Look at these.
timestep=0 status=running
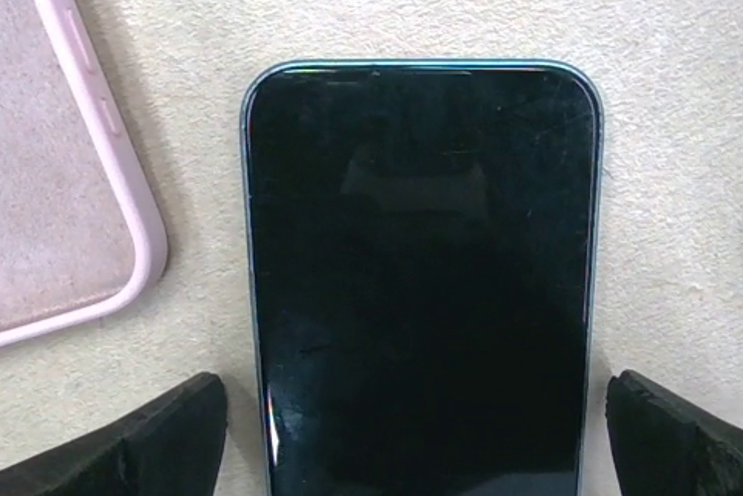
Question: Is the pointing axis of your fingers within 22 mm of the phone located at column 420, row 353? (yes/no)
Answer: Yes

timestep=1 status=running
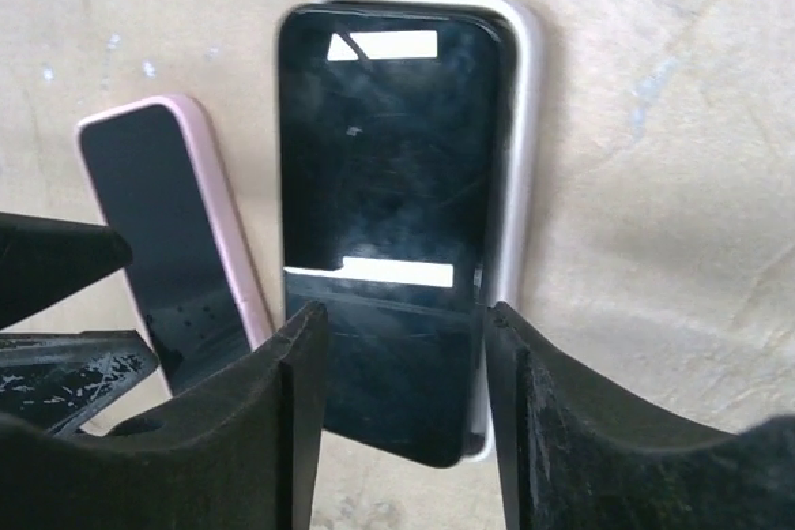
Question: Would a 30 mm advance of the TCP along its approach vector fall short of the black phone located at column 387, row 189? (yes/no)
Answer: Yes

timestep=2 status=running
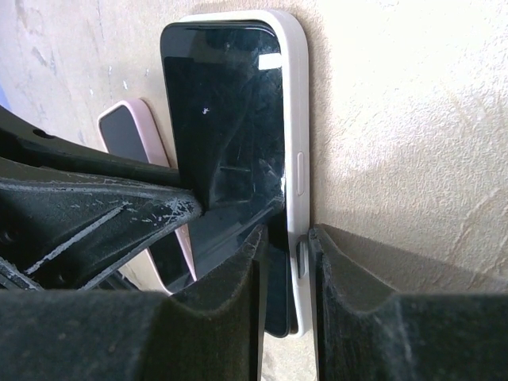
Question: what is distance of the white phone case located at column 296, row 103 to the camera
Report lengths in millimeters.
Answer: 121 mm

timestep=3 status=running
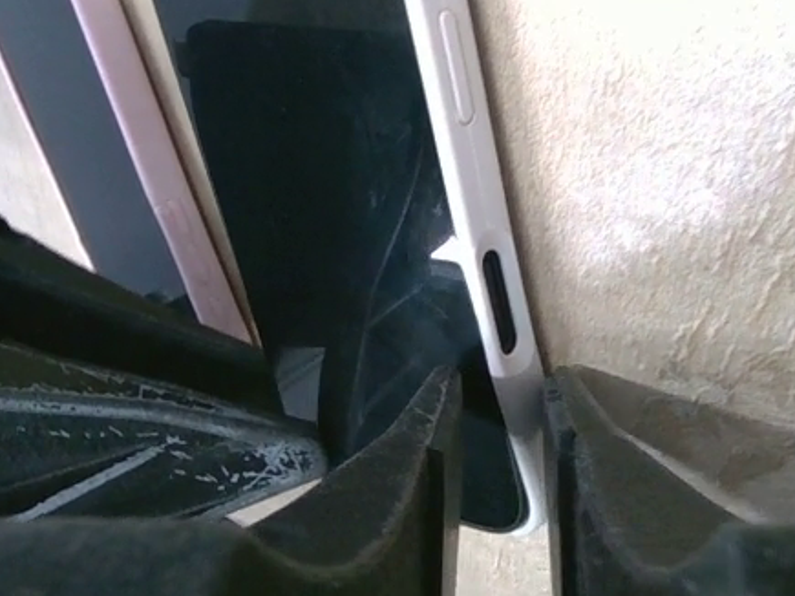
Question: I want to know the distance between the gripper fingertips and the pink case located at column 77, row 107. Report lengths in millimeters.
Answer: 160 mm

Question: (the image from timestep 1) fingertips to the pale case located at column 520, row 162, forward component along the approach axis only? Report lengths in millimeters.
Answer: 40 mm

